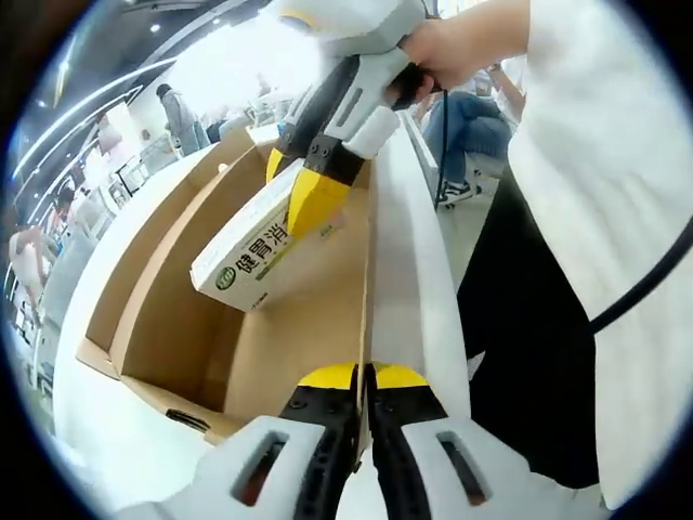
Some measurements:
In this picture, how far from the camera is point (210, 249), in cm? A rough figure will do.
roughly 13 cm
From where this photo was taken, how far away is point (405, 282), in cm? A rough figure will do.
roughly 20 cm
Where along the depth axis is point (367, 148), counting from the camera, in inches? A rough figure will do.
roughly 4 in
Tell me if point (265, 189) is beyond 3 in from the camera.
yes
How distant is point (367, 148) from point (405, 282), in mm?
roughly 128 mm
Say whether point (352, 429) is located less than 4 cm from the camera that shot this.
no
